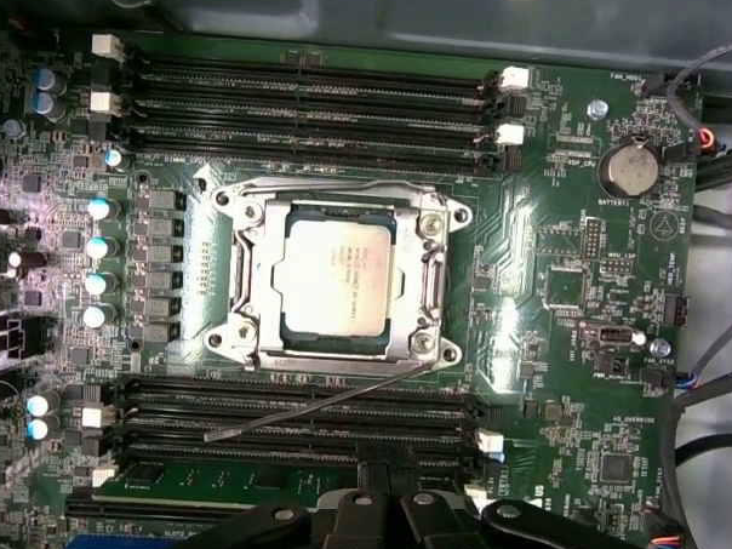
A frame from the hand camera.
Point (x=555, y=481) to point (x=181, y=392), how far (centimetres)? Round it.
~16 centimeters
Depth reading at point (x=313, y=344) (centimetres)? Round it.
Somewhere near 19 centimeters.
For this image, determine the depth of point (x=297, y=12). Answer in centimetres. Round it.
17 centimeters or so.
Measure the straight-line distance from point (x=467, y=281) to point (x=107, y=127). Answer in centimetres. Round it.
Close to 15 centimeters.
